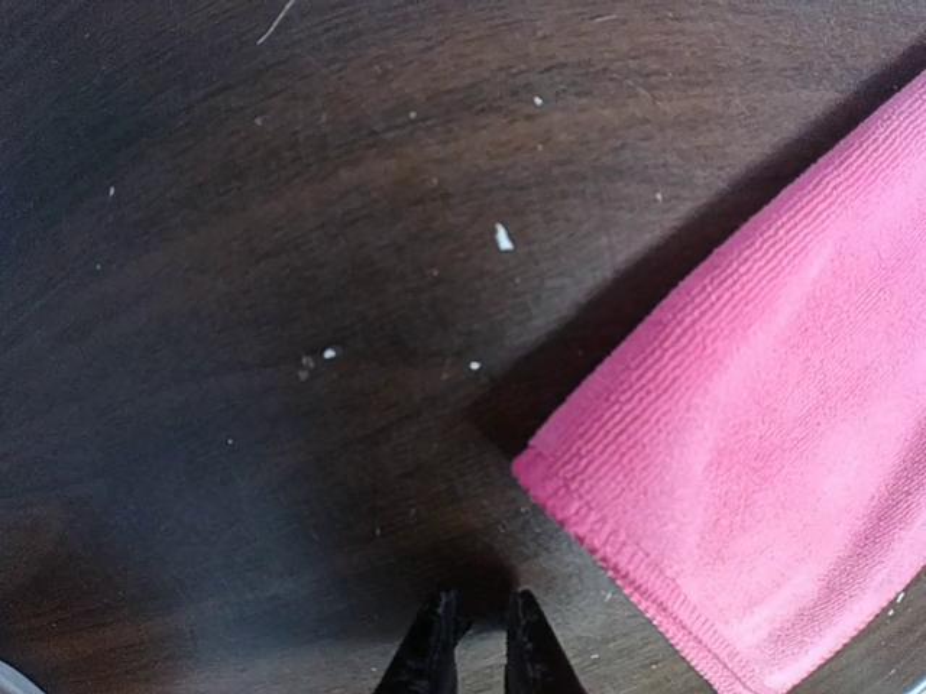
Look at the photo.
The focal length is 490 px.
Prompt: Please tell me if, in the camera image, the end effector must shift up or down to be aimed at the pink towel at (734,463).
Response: up

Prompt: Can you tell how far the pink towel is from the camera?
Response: 3.3 inches

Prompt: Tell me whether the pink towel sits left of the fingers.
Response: nope

